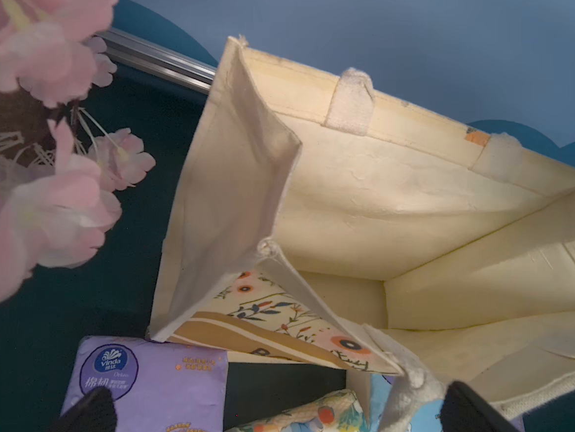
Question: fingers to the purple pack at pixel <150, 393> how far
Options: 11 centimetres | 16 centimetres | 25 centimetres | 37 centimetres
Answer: 25 centimetres

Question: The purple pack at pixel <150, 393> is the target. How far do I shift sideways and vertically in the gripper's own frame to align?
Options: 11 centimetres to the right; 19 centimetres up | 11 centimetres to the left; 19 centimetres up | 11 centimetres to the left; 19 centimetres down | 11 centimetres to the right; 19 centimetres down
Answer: 11 centimetres to the left; 19 centimetres down

